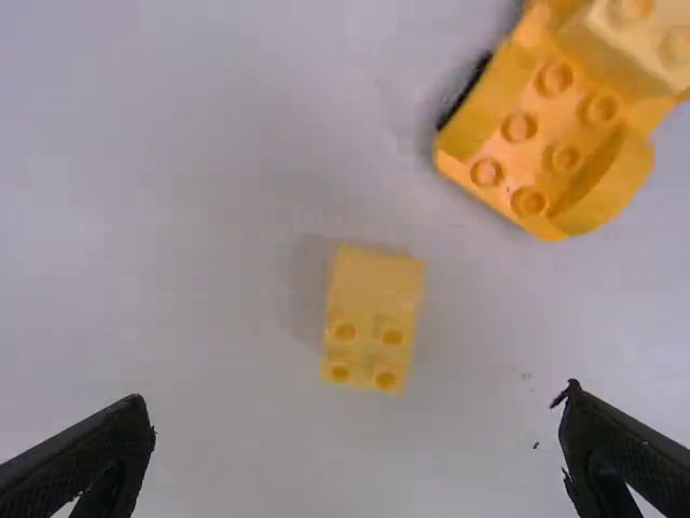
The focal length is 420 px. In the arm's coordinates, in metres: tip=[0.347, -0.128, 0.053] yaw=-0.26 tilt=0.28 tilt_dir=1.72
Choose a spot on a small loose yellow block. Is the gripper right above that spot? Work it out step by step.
Small loose yellow block: at (372, 317)
Where the gripper would land: (374, 327)
Offset right in the picture ≈ -0.001 m
Offset up in the picture ≈ 0.004 m
Picture right, in the arm's axes = (cos(yaw), sin(yaw)) = (cos(-0.26), sin(-0.26)) = (0.966, -0.257)
Picture up, in the arm's axes = (-sin(yaw), cos(yaw)) = (0.257, 0.966)
Move = offset right × picture right + offset up × picture up = -0.001 × (0.966, -0.257) + 0.004 × (0.257, 0.966) = (0.000, 0.004) m
Target = tip + move = (0.347, -0.128) + (0.000, 0.004) = (0.347, -0.124) m
Length of the move = √(0.000² + 0.004²) = 0.004 m
Lined up (within 0.02 m)? 0.004 < 0.02, so yes
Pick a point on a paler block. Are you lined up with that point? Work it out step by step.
Paler block: at (636, 37)
Where the gripper would land: (374, 327)
Offset right in the picture ≈ 0.069 m
Offset up in the picture ≈ 0.089 m
Picture right, in the arm's axes = (cos(yaw), sin(yaw)) = (cos(-0.26), sin(-0.26)) = (0.966, -0.257)
Picture up, in the arm's axes = (-sin(yaw), cos(yaw)) = (0.257, 0.966)
Move = offset right × picture right + offset up × picture up = 0.069 × (0.966, -0.257) + 0.089 × (0.257, 0.966) = (0.090, 0.068) m
Target = tip + move = (0.347, -0.128) + (0.090, 0.068) = (0.437, -0.060) m
Length of the move = √(0.090² + 0.068²) = 0.113 m
Lined up (within 0.02 m)? 0.113 ≥ 0.02, so no
